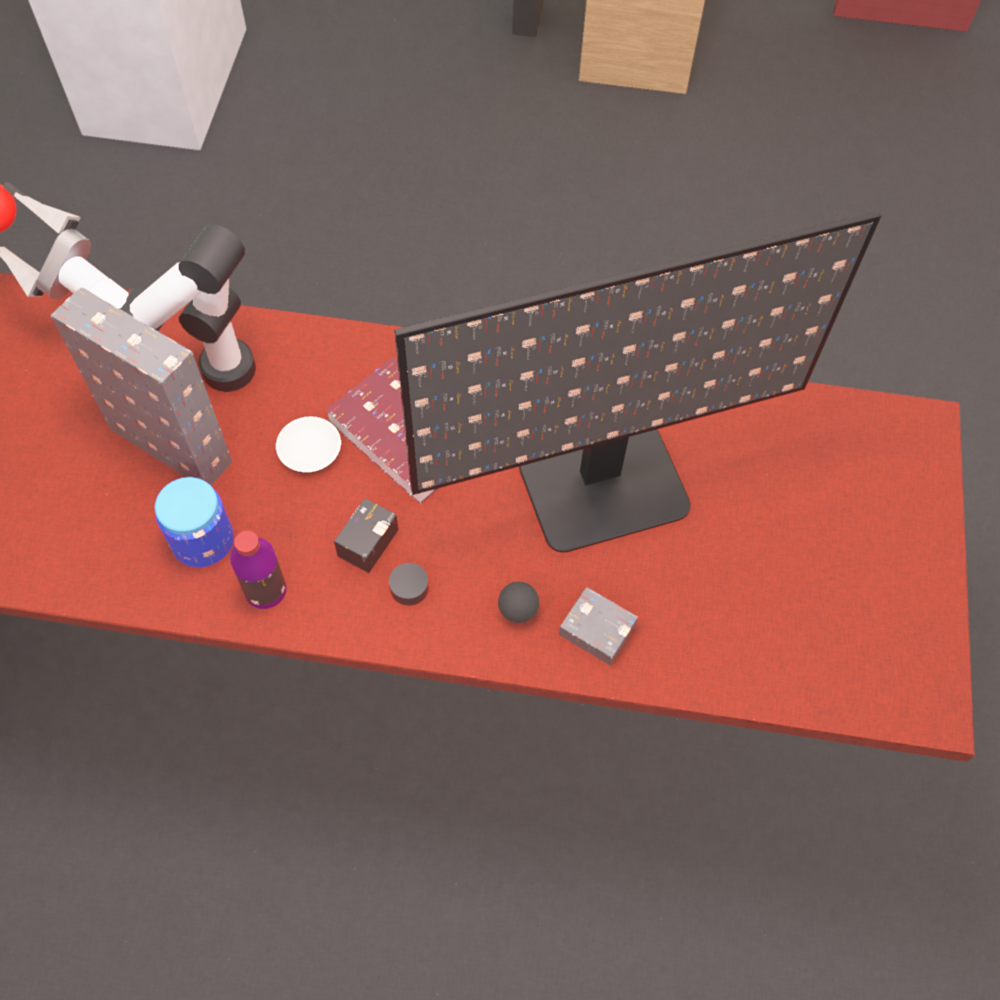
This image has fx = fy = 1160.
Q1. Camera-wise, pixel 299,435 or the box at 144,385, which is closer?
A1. box at 144,385

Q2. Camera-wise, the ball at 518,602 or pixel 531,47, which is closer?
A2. ball at 518,602

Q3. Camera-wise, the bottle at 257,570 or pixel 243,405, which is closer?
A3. bottle at 257,570

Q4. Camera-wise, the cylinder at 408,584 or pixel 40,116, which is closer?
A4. cylinder at 408,584

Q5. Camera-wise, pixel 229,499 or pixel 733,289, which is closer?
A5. pixel 733,289

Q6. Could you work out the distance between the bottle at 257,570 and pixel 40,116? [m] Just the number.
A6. 2.13

